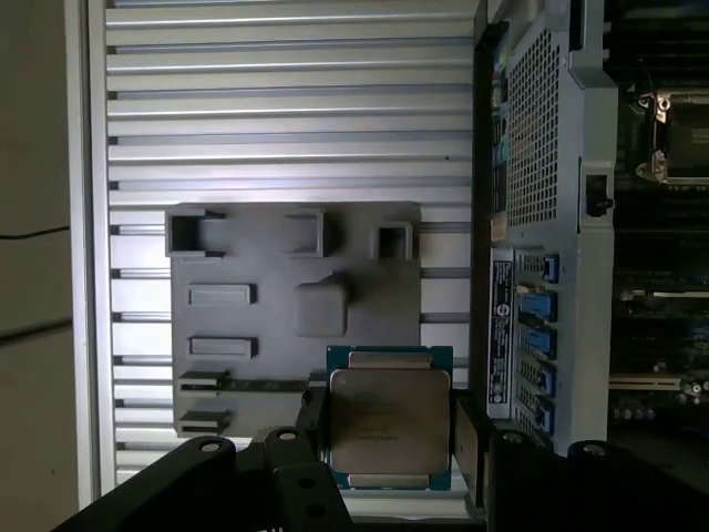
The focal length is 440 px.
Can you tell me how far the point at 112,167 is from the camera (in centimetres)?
39.0

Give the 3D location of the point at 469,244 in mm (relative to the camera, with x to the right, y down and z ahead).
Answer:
(98, -23, 378)

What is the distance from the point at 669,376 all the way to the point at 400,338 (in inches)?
8.58

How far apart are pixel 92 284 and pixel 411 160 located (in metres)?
0.310

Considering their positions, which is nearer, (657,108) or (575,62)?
(575,62)

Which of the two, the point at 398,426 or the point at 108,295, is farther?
the point at 108,295

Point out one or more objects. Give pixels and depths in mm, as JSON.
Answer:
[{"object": "grey plastic tray", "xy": [245, 237], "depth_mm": 381}]

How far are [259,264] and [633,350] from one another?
32.0cm

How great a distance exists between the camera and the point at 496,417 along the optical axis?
0.362 m

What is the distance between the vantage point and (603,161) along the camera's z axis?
204 millimetres

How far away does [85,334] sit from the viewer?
1.302 feet

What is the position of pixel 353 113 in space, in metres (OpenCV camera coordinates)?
(-0.001, -0.136, 0.377)

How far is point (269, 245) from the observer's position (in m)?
0.380

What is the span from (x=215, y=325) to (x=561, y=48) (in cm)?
32.4

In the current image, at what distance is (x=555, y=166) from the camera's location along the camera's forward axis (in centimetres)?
23.4

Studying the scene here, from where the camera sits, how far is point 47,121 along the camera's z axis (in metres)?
1.244

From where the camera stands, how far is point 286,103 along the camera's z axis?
380 mm

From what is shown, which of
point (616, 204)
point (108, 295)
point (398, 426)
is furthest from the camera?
point (108, 295)
